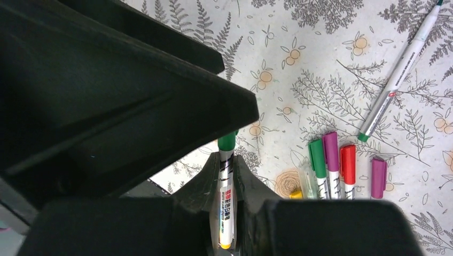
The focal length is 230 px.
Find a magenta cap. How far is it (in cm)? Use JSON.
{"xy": [329, 138], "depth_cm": 23.4}
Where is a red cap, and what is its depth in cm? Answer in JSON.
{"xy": [346, 150], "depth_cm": 23.2}
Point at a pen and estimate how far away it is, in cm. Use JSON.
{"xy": [414, 48], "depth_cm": 19.9}
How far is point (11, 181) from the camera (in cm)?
6.0
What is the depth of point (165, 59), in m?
0.071
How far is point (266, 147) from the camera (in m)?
0.264
